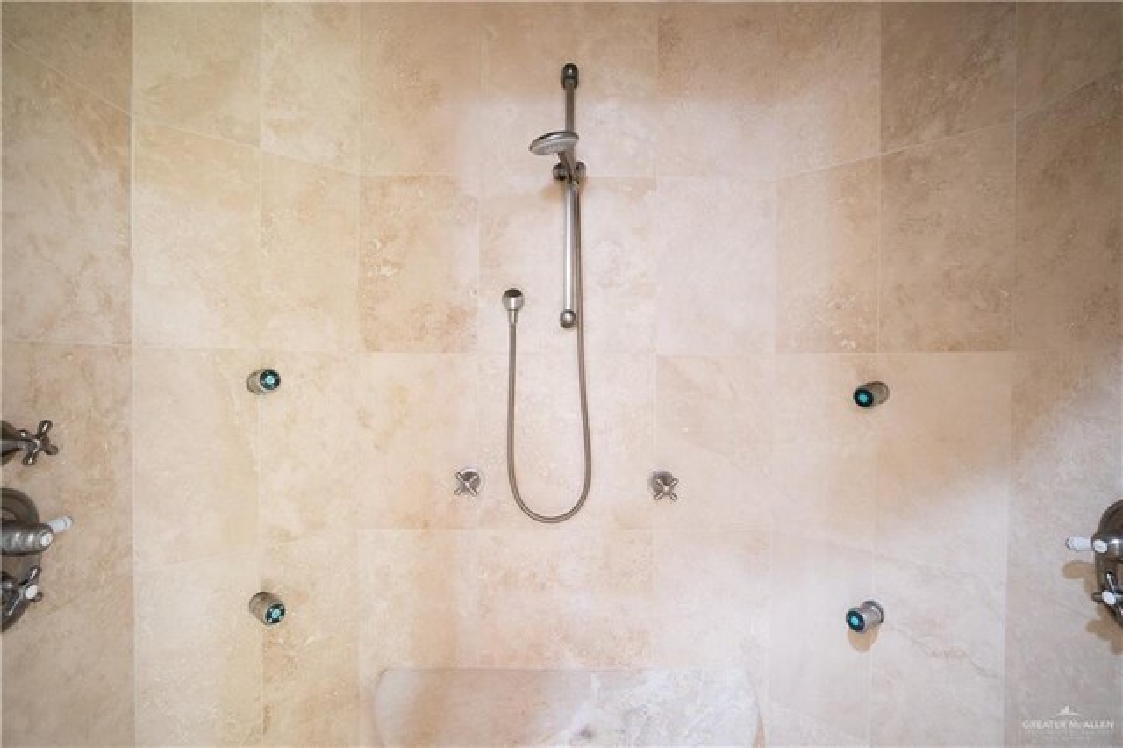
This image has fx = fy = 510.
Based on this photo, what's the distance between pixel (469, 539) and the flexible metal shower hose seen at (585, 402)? Around 42.7 centimetres, point to point.
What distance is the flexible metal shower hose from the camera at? It's about 116.2 centimetres away.
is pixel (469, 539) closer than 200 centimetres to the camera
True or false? true
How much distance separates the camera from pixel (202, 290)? Roughly 100.0 centimetres from the viewpoint.
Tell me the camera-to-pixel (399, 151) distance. 118.2 centimetres.
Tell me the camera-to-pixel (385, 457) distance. About 119.7 centimetres.
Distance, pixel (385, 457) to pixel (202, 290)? About 50.5 centimetres.
